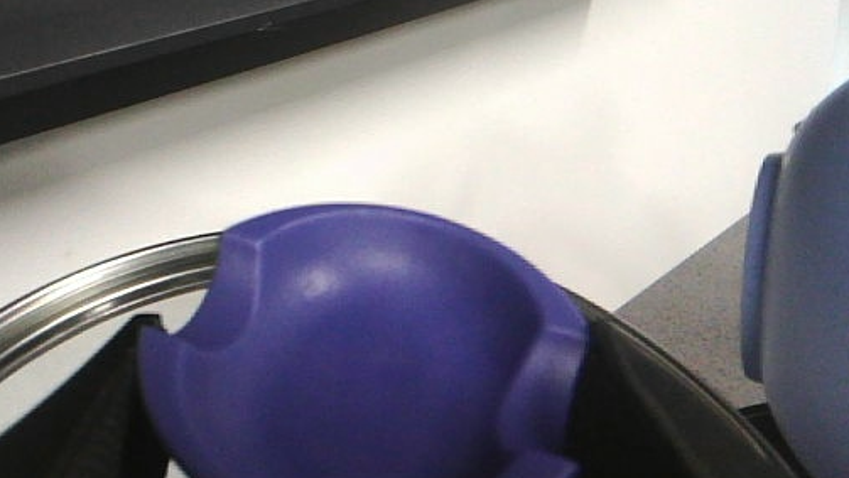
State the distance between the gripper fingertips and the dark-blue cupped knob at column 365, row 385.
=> 0.007 m.
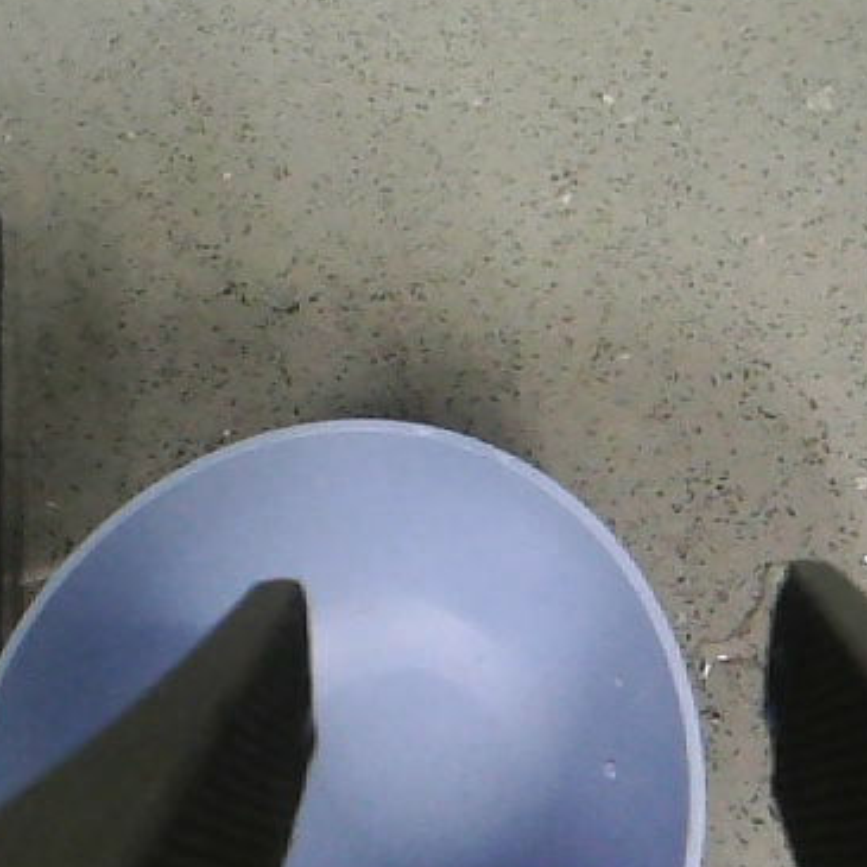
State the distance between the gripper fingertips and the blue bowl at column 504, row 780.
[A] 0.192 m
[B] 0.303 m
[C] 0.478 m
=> [A] 0.192 m
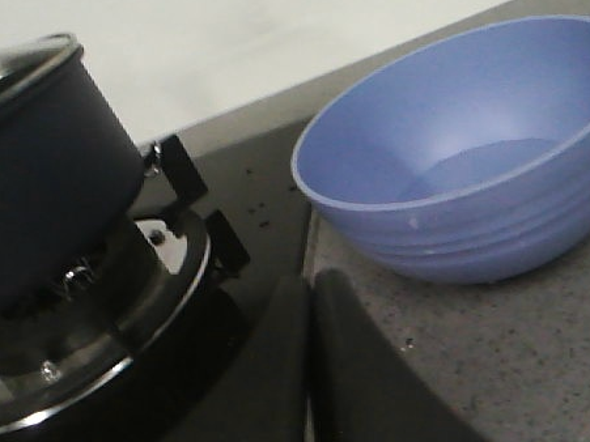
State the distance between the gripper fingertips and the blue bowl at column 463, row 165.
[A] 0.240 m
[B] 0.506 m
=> [A] 0.240 m
